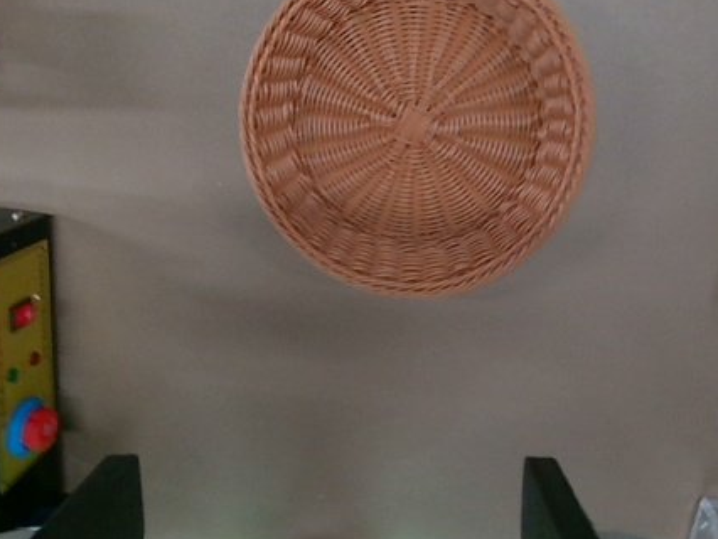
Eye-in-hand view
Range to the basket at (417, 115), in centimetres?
Roughly 57.5 centimetres from the viewpoint.
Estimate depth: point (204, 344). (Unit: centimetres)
Approximately 68.7 centimetres.
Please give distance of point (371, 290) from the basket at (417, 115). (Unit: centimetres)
Roughly 16.1 centimetres.
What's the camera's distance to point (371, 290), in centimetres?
I'd estimate 59.0 centimetres.
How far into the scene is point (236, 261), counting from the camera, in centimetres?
The depth is 65.5 centimetres.
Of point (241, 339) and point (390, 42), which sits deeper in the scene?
I think point (241, 339).
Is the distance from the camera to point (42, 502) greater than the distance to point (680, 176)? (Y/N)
Y
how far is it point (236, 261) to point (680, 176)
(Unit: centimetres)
Best guess: 42.6 centimetres.
